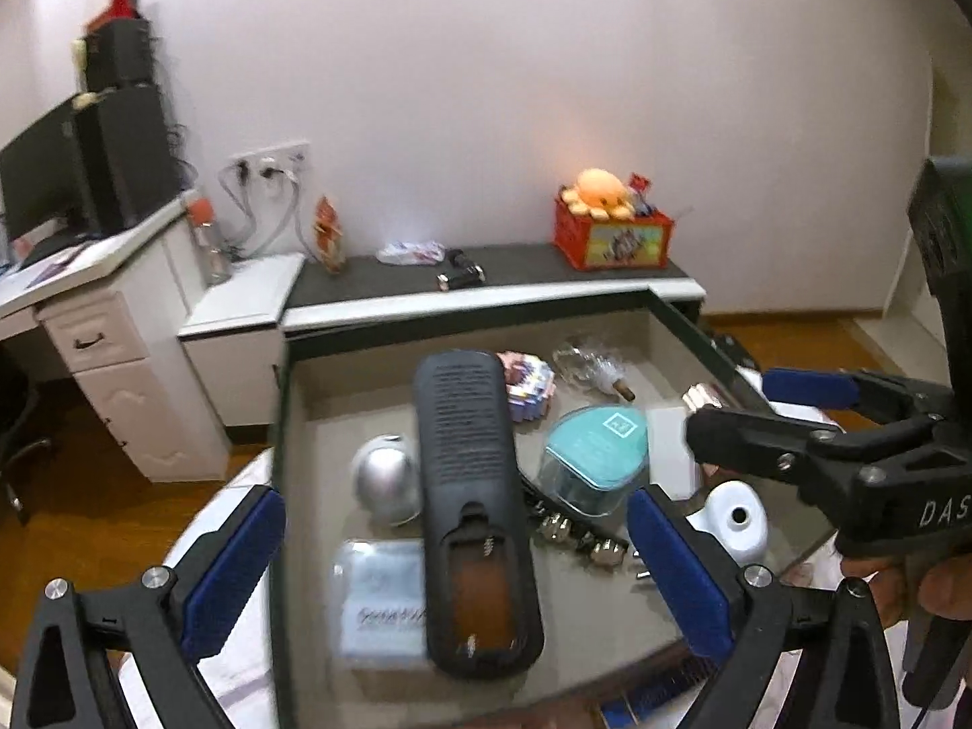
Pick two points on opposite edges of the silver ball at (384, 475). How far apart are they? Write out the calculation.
Physical span ≈ 4.5 cm
Edges: (381, 435), (389, 525)
Span in the image = sqrt((389 - 381)^2 + (525 - 435)^2) = 90 px
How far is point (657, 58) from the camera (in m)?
0.928
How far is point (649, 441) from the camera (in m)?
0.195
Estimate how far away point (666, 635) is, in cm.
15.3
